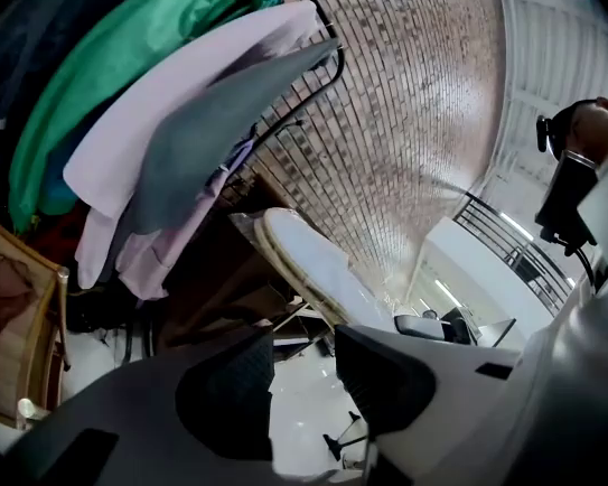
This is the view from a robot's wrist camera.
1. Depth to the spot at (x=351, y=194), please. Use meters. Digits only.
1.10
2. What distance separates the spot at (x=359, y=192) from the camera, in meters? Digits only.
1.12
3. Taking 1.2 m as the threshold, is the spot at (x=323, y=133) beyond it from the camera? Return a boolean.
false
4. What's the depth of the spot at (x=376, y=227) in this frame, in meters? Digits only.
1.56
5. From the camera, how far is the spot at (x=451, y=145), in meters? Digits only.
1.30
